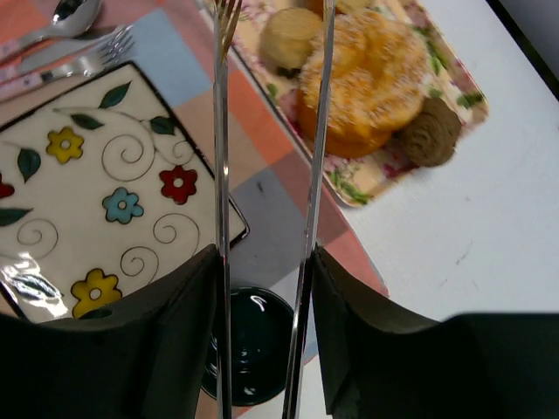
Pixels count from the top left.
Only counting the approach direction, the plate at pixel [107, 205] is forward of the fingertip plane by 5.1 inches.
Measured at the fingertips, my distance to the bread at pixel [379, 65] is 9.6 inches.
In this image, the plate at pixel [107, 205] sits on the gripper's left.
